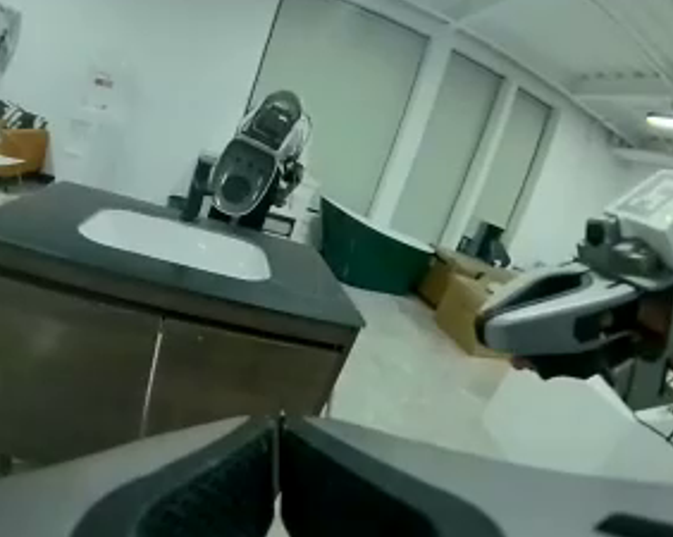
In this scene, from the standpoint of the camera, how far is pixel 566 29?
256.1cm

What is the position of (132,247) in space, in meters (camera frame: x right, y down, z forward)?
(-0.438, -0.042, 0.696)

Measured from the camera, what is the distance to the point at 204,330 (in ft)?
2.163

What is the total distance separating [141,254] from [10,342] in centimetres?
34.4

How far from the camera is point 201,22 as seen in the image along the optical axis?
2.602 meters

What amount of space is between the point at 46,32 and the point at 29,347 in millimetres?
3444

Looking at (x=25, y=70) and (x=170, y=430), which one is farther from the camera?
(x=25, y=70)

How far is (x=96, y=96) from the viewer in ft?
7.644

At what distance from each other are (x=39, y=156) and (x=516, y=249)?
522.6 cm

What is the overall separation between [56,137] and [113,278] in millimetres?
3225

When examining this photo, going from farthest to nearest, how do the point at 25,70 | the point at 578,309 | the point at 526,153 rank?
the point at 526,153 > the point at 25,70 > the point at 578,309

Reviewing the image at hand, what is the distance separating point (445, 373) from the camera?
238.9 centimetres

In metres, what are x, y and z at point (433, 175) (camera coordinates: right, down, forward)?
(1.039, -0.970, 3.744)

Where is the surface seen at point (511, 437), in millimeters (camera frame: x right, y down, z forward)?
(959, 912, 1827)

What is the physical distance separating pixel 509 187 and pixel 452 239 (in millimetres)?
960

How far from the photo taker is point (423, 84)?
3282 millimetres

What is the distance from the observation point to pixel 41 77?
2338mm

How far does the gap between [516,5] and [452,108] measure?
119.5cm

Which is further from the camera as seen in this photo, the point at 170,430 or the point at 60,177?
the point at 60,177

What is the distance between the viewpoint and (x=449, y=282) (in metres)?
3.132

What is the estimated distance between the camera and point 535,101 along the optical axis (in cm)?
370.9

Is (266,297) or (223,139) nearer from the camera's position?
(266,297)

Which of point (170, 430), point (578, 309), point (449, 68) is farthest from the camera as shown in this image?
point (449, 68)
